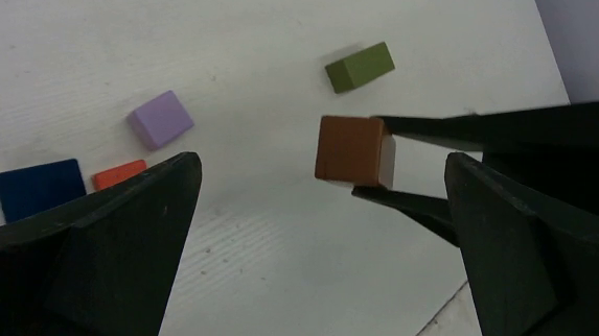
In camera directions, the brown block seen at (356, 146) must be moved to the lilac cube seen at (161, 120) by 129 millimetres to the left, 12 millimetres up and 63 millimetres forward.
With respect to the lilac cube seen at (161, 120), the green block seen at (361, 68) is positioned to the right in the frame.
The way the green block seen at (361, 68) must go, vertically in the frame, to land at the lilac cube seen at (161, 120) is down.
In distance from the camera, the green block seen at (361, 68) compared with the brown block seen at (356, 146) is farther.
